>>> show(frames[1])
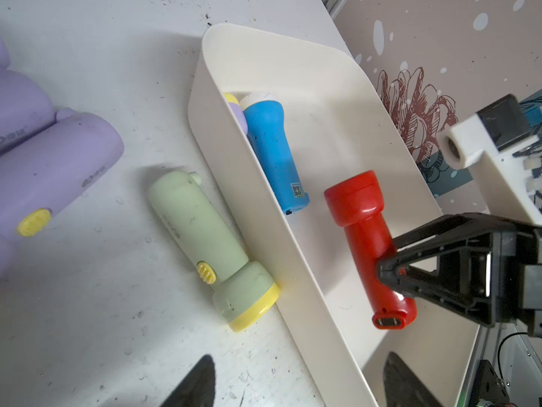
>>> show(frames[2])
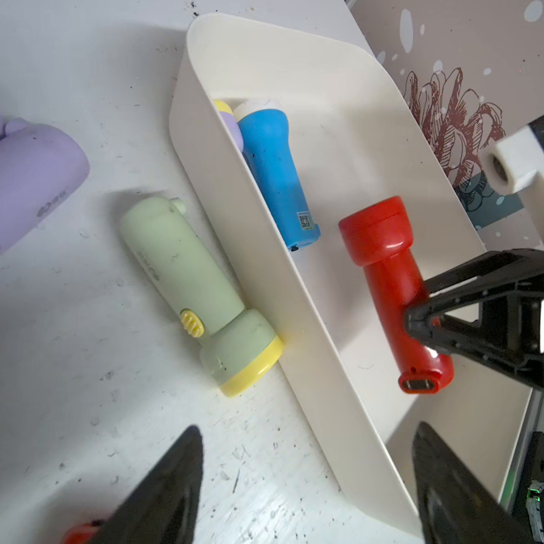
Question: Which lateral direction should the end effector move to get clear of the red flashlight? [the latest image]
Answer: left

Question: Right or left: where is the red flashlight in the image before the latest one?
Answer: right

